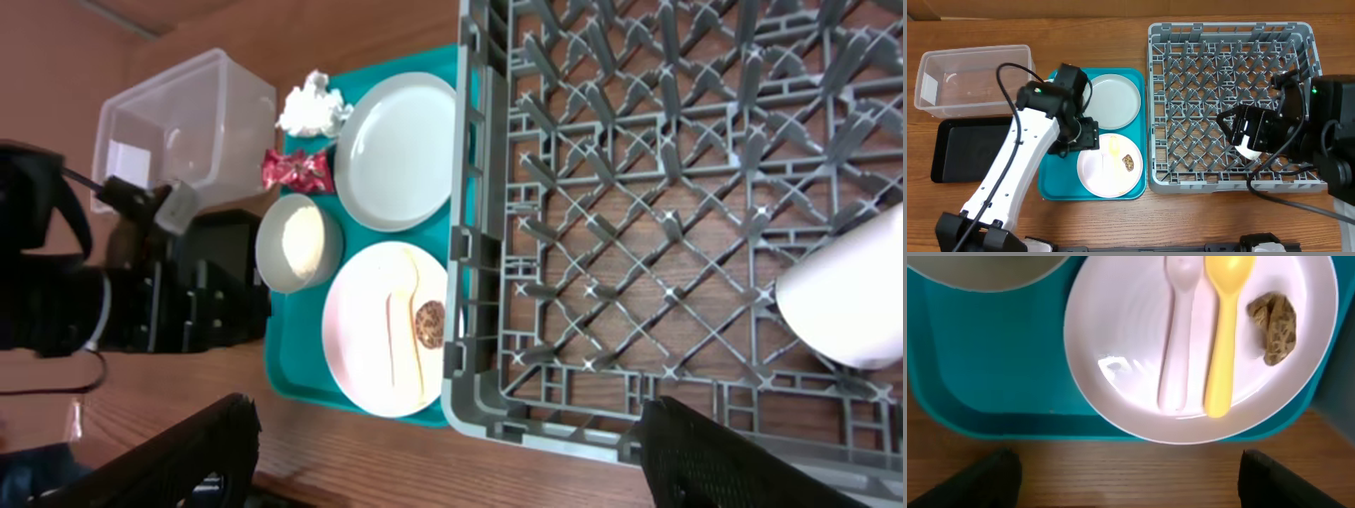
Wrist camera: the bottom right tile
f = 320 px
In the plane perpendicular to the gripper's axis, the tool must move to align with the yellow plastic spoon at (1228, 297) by 0.067 meters right and 0.007 meters up.
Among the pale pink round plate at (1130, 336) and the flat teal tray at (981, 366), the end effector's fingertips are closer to the pale pink round plate.
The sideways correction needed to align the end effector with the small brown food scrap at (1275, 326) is 0.097 meters right.
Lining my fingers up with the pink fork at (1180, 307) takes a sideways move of 0.035 meters right.
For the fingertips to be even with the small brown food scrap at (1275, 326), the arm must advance 0.129 meters.
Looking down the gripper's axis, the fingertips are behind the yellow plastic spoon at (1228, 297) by 0.141 meters.
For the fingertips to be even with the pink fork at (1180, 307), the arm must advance 0.145 meters.
